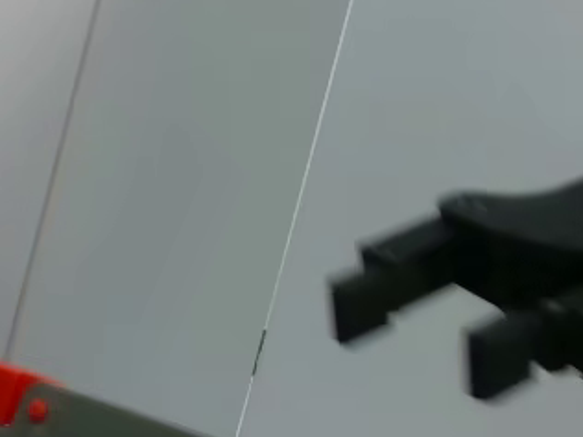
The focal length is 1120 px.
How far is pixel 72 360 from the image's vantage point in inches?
27.75

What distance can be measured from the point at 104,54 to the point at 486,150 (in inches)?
14.51

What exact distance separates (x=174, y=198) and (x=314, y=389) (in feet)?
0.834

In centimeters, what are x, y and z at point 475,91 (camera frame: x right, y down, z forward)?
(14.9, -10.3, 93.0)

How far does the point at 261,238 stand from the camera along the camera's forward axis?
3.038 feet

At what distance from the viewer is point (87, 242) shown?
0.695 meters

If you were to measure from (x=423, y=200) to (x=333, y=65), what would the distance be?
14.4 cm

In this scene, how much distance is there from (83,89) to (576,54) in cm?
42.4

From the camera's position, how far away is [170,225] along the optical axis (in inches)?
30.93

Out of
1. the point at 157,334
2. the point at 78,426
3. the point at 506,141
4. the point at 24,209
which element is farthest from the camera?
the point at 506,141

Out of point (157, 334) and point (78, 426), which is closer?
point (78, 426)

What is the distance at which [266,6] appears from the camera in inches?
33.37

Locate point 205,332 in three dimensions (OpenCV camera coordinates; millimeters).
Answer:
(-67, 89, 870)

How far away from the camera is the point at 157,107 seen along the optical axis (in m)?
0.739

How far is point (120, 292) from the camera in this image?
2.439ft

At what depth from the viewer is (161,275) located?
788mm

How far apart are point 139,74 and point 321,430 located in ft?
1.238

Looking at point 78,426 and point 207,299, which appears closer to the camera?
point 78,426

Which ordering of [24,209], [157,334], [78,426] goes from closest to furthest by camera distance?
[78,426] → [24,209] → [157,334]

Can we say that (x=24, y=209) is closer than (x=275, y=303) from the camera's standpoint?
Yes

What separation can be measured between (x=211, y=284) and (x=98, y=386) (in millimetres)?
151

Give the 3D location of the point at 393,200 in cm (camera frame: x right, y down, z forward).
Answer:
(8.5, -1.5, 94.6)

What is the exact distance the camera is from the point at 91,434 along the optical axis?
16.43 inches
